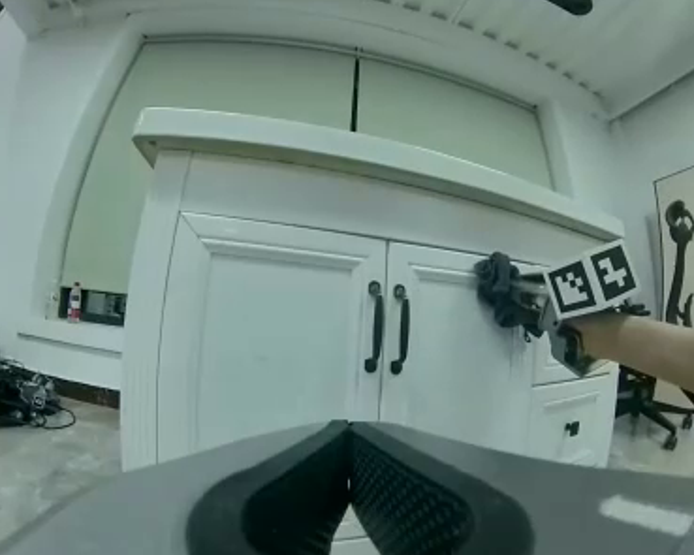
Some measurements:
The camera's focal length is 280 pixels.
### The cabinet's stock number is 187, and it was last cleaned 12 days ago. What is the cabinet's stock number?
It is 187.

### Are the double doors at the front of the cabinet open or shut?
The cabinet doors are shut.

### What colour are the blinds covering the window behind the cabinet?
The blinds are a pale green.

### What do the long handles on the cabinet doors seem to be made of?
They seem to be made of dark metal.

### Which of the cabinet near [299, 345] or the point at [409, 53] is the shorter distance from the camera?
It's the cabinet near [299, 345].

